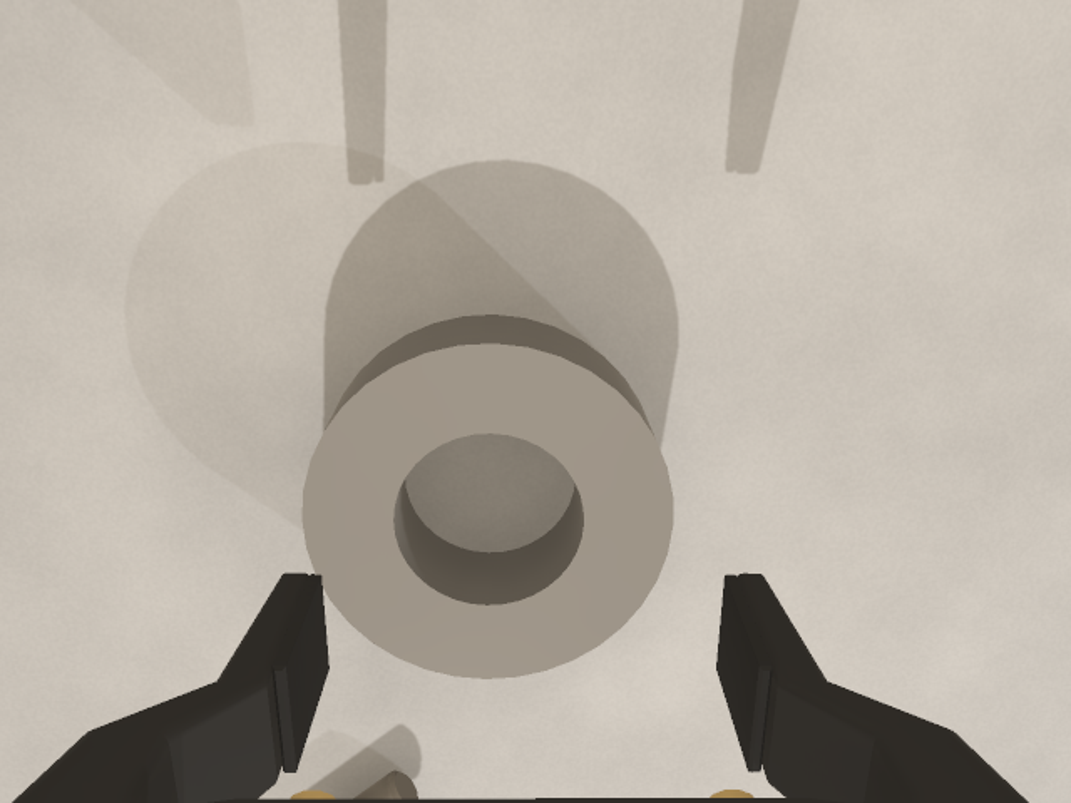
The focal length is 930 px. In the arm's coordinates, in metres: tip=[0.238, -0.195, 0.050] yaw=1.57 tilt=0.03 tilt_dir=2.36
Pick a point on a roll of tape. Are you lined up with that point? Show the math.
Roll of tape: at (445, 581)
Spot straight below the gripper: (518, 485)
Error right in the picture: about -0.013 m
Error up in the picture: about -0.012 m
Picture right, in the arm's axes = (cos(yaw), sin(yaw)) = (cos(1.57), sin(1.57)) = (0.001, 1.000)
Picture up, in the arm's axes = (-sin(yaw), cos(yaw)) = (-1.000, 0.001)
Move = error right * picture right + error up * picture up = -0.013 * (0.001, 1.000) + (-0.012) * (-1.000, 0.001) = (0.012, -0.013) m
Goal = tip + move = (0.238, -0.195) + (0.012, -0.013) = (0.250, -0.208) m
Length of the move = sqrt(0.012^2 + (-0.013)^2) = 0.018 m
Lined up (within 0.02 m)? 0.018 < 0.02, so yes
